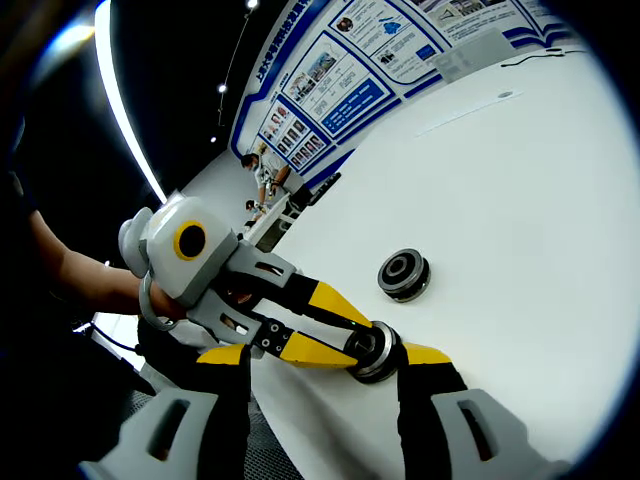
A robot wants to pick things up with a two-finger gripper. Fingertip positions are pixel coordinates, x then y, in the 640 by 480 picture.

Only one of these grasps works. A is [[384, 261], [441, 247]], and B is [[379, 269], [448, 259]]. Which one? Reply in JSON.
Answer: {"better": "B", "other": "slips"}

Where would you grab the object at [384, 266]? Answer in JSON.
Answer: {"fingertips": [[377, 302], [435, 252]]}

